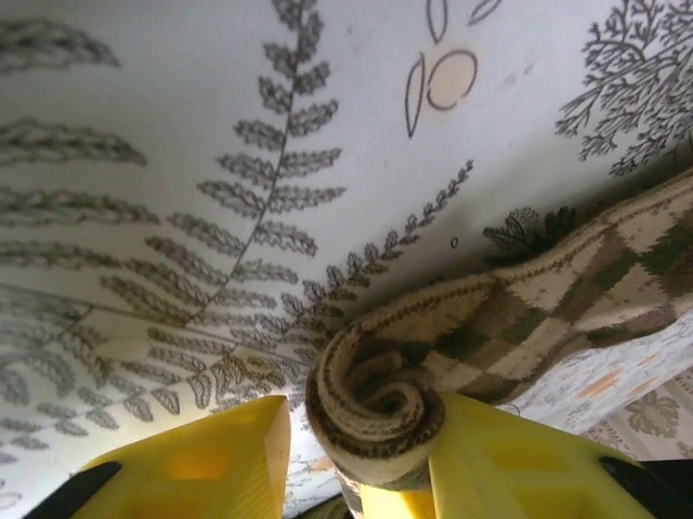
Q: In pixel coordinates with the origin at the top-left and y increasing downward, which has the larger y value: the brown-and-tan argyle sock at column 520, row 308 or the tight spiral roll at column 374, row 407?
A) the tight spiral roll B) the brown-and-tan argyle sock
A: A
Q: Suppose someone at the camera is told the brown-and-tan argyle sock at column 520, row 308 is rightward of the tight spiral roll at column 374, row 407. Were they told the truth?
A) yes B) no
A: A
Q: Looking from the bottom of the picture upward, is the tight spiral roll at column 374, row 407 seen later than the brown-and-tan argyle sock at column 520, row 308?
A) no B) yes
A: A
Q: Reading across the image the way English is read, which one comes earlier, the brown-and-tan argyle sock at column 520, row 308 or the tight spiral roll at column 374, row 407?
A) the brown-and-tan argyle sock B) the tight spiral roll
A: B
